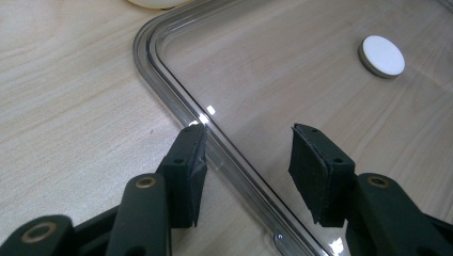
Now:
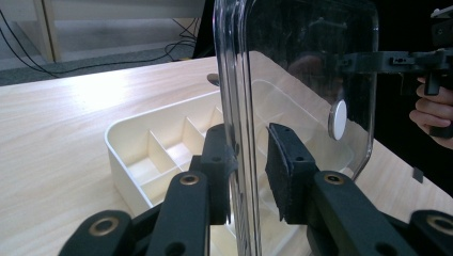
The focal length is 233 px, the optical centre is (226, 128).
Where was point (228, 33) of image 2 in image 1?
moved
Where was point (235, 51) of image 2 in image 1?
moved
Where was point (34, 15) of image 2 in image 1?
out of view
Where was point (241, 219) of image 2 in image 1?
moved
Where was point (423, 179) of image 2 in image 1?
out of view
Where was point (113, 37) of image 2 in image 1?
out of view
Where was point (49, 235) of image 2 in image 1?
out of view
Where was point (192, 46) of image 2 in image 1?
out of view
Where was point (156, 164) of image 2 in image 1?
out of view
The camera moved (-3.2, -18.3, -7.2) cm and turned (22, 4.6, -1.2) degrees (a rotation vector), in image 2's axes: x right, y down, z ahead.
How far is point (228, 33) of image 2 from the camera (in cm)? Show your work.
Same point in image 1: it moved, so can't triangulate
Depth by eye ≈ 7.8 cm
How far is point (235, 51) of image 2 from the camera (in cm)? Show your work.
Same point in image 1: it moved, so can't triangulate
Depth by eye ≈ 7.9 cm
